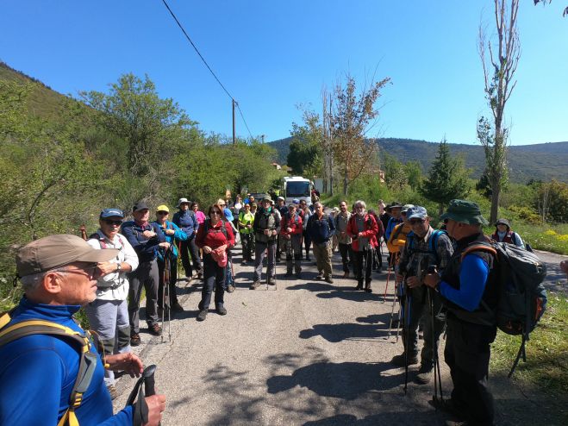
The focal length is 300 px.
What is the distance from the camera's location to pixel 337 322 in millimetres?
4984

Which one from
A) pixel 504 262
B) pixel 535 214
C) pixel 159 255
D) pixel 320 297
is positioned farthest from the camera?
pixel 535 214

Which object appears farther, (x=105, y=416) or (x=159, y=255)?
(x=159, y=255)

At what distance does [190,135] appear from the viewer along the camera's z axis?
64.5ft

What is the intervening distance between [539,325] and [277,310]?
427 cm

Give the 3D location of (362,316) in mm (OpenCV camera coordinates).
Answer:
(1360, 1801, 5199)

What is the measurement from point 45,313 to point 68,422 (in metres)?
0.44

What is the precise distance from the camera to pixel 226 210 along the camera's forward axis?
8.16 metres

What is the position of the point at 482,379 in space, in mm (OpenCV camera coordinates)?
(1626, 1361, 2459)

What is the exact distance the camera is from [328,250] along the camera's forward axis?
7.21 m

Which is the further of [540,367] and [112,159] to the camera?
[112,159]

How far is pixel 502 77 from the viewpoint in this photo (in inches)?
560

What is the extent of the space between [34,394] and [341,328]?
4286 mm

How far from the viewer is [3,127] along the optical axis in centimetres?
712

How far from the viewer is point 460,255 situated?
8.21 ft

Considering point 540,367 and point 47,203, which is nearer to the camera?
point 540,367

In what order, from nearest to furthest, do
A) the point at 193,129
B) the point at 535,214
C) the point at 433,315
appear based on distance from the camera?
the point at 433,315, the point at 193,129, the point at 535,214

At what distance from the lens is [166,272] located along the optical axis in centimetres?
487

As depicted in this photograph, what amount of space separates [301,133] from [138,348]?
40323 millimetres

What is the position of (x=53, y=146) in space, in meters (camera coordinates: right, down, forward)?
(-6.61, -1.92, 8.61)

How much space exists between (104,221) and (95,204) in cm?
644

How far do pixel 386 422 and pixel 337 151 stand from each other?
73.1 ft

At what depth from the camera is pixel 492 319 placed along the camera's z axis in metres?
2.40
